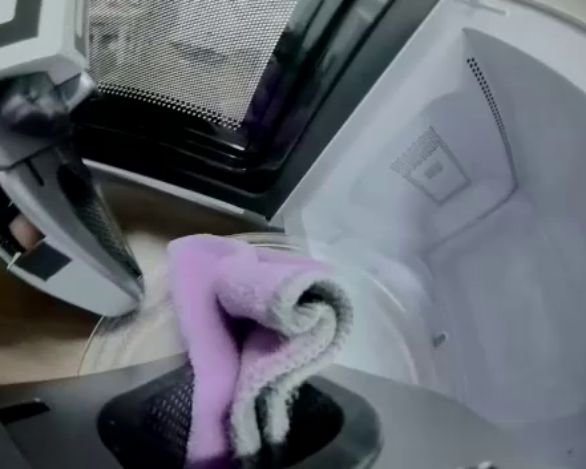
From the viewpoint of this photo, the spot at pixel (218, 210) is 0.194 m away.
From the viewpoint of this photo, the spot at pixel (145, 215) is 0.149 m away.
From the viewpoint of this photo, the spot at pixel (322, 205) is 0.182 m away.
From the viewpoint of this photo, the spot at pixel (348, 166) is 0.154 m away.
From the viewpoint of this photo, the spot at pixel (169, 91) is 0.112 m away.
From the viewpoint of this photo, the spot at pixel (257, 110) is 0.134 m away.
